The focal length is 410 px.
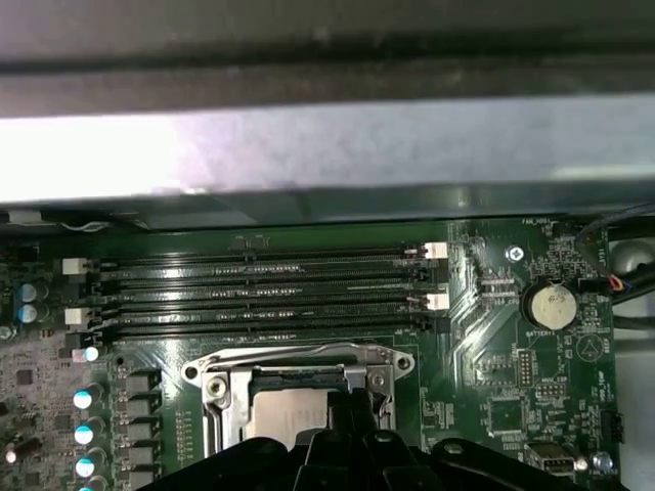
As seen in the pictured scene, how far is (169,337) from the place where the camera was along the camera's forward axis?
179 millimetres

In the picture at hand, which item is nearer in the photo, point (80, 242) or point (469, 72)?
point (469, 72)

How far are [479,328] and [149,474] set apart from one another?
0.513 ft

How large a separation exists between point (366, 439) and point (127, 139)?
0.106 meters

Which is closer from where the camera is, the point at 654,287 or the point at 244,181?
the point at 244,181

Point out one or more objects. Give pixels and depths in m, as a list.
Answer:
- cover (218,386): 0.175 m
- case wall (308,144): 0.031 m
- cpu (288,418): 0.171 m

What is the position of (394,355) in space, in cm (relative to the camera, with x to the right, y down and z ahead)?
(3.1, 4.7, 18.0)

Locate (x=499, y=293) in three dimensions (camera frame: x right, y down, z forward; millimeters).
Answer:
(78, 19, 181)

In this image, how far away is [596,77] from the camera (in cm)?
3.1

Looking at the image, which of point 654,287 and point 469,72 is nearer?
point 469,72

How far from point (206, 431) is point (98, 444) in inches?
1.96

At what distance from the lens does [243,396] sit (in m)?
0.173

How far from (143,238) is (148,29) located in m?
0.163

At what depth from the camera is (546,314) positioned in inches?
6.90

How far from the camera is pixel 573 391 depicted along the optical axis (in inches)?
7.13

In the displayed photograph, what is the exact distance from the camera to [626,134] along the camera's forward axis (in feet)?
0.103

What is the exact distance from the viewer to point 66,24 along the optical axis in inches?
1.21

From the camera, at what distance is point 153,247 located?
179mm
